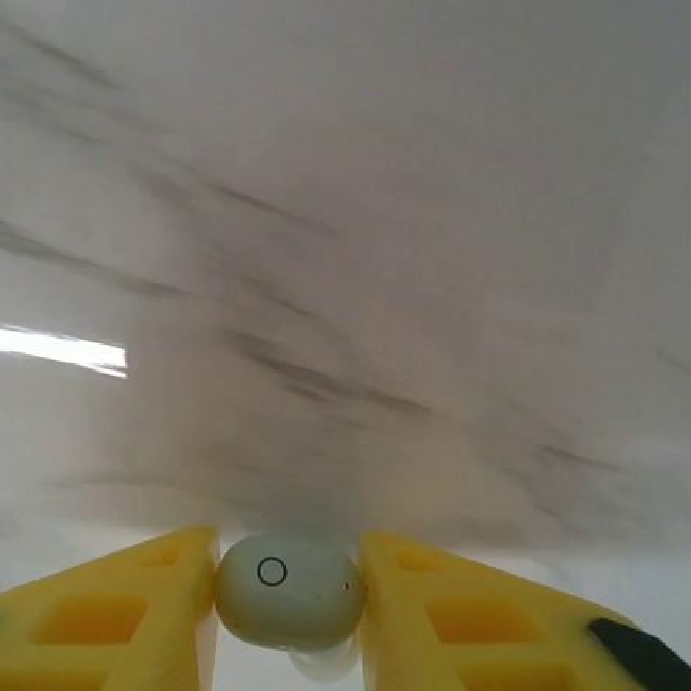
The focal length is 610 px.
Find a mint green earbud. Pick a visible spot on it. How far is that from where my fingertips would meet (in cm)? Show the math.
Where the fingertips would meet: pixel (288, 556), depth ≈ 9.3 cm
Mint green earbud: pixel (286, 589), depth ≈ 8.0 cm
Ahead = object depth - fingertip depth = 8.0 - 9.3 = -1.3 cm
Right of the fingertips ≈ 0.0 cm
Down from the fingertips ≈ 0.0 cm
Total distance = √(ahead² + right² + down²) = √((-1.3)² + 0.0² + 0.0²) = 1.3 cm
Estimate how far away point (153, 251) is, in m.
0.081
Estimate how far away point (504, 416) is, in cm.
8.9
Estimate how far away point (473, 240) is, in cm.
7.9
